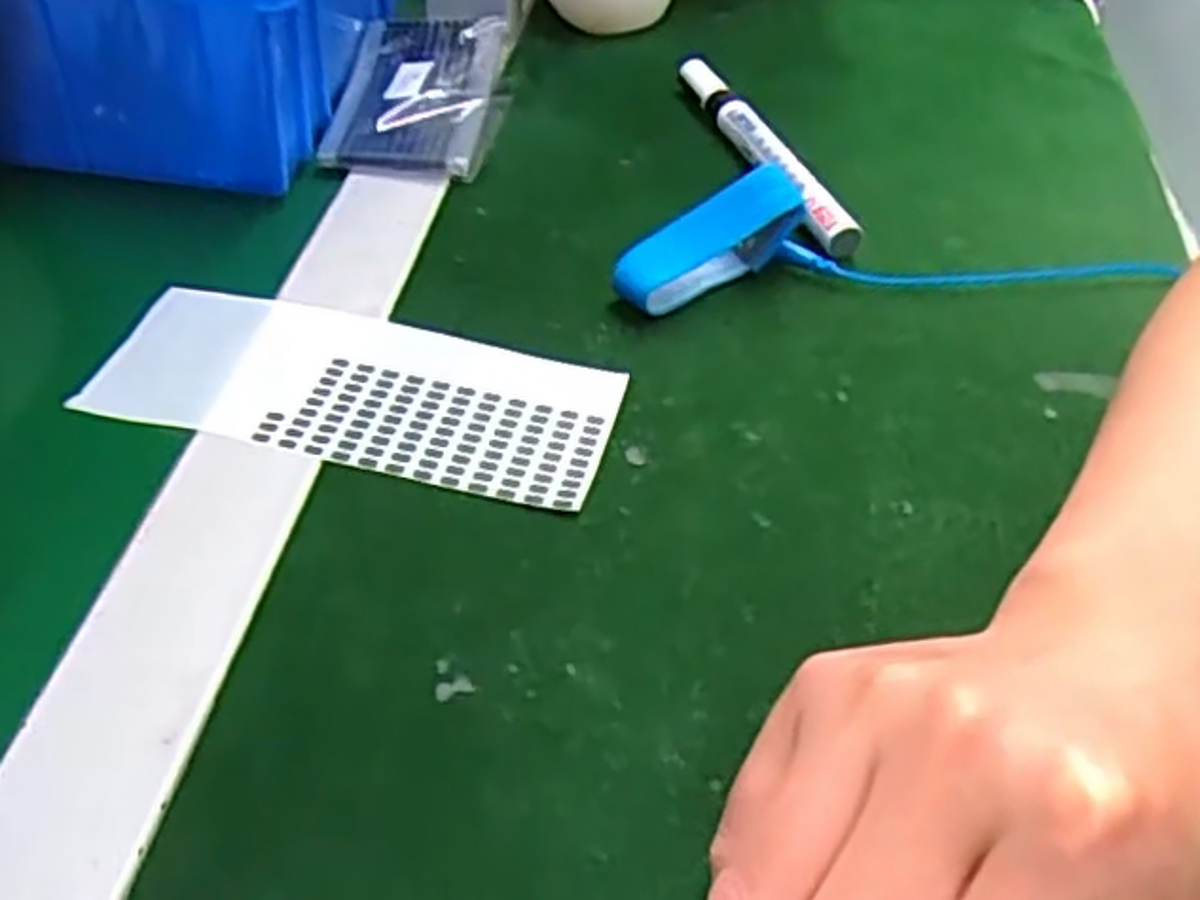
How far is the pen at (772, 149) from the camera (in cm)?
47.3
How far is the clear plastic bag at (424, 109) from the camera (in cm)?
48.5
